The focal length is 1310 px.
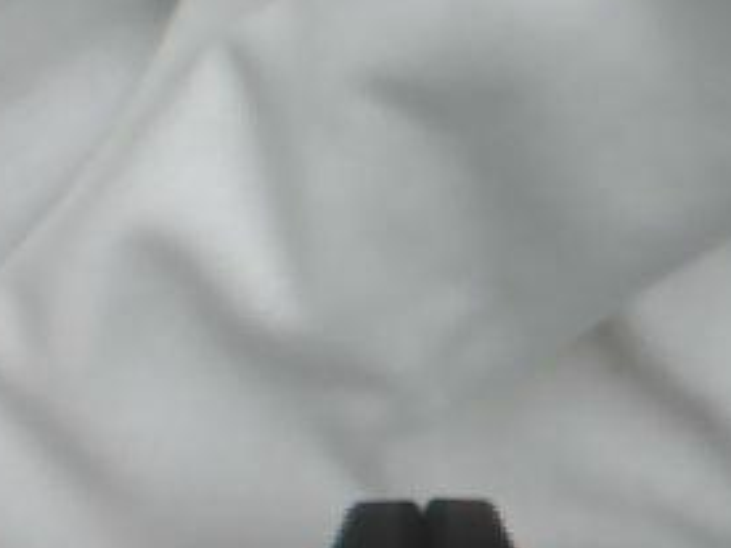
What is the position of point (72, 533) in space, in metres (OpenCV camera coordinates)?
(-0.035, 0.031, 0.160)

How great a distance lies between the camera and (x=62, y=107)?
0.16 m

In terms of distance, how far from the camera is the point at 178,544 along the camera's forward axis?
0.16 metres

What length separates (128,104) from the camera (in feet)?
0.54

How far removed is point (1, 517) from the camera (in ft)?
0.52

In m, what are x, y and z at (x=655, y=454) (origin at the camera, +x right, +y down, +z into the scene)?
(0.039, 0.025, 0.177)

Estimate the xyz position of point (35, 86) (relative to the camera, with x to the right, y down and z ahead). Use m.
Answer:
(-0.040, -0.023, 0.162)

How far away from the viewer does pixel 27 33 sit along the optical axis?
162mm

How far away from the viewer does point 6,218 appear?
0.16 m

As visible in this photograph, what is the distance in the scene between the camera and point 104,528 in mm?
161

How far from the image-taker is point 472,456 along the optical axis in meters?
0.17

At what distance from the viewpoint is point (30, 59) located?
0.531 feet
